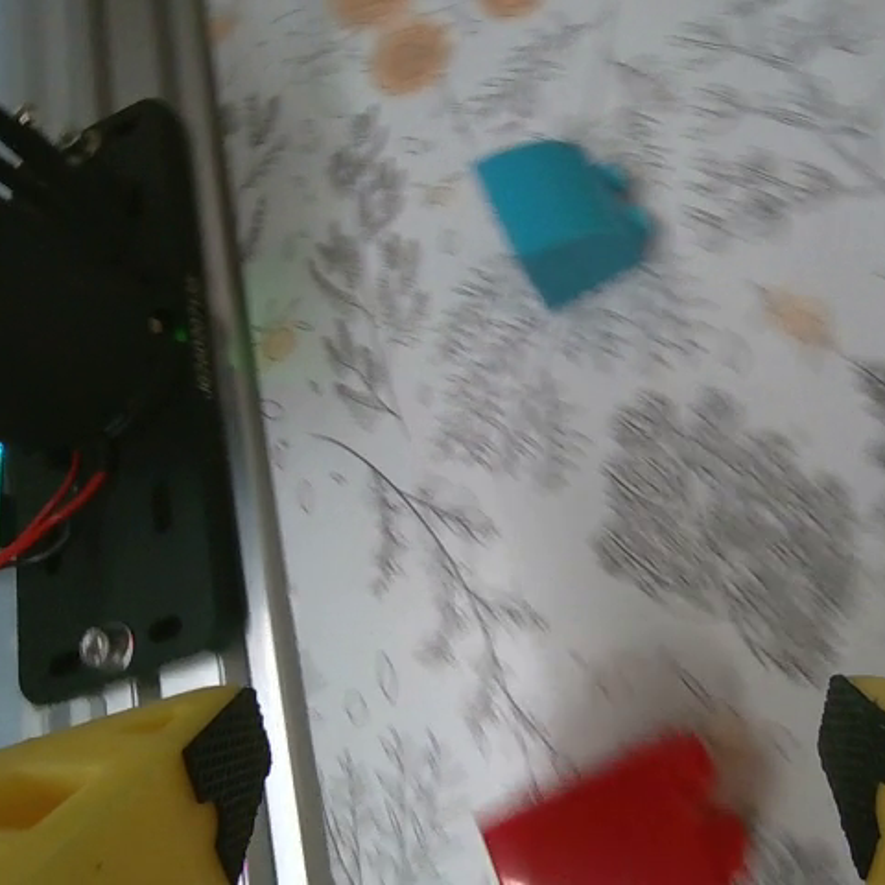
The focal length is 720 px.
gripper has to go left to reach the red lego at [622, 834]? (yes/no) no
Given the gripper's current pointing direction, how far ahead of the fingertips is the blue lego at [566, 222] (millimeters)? 107 millimeters
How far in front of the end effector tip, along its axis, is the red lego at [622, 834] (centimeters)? 1.7 centimeters
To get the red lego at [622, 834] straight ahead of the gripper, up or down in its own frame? down
